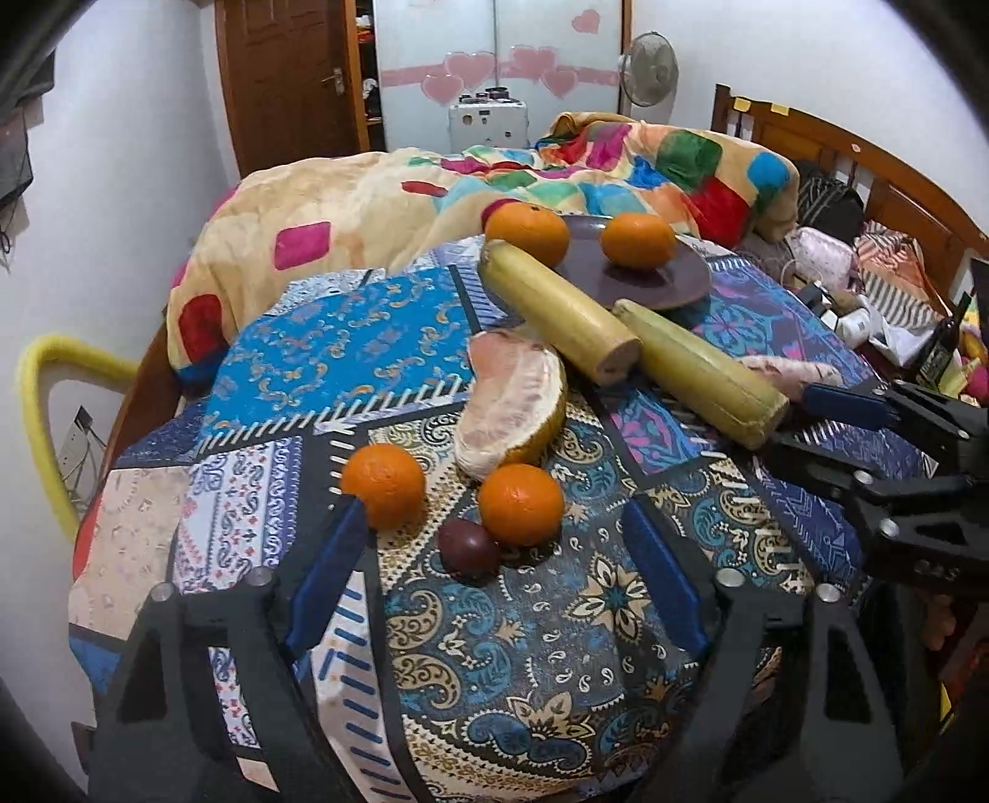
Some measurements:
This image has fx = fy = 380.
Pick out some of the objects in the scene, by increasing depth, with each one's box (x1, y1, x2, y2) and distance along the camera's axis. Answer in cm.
- colorful patchwork blanket: [69, 237, 876, 803]; 10.7 cm
- orange fruit: [477, 464, 564, 547]; 13.5 cm
- orange fruit: [339, 444, 426, 529]; 14.3 cm
- yellow-green sugarcane piece: [612, 300, 789, 450]; 16.1 cm
- pomelo wedge: [454, 330, 567, 480]; 17.8 cm
- yellow-green sugarcane piece: [478, 240, 640, 386]; 18.3 cm
- orange fruit: [485, 201, 570, 268]; 26.0 cm
- orange fruit: [600, 212, 678, 271]; 26.7 cm
- dark round plate: [555, 215, 713, 310]; 27.5 cm
- colorful patchwork blanket: [167, 114, 799, 382]; 49.3 cm
- white suitcase: [449, 87, 529, 153]; 136.1 cm

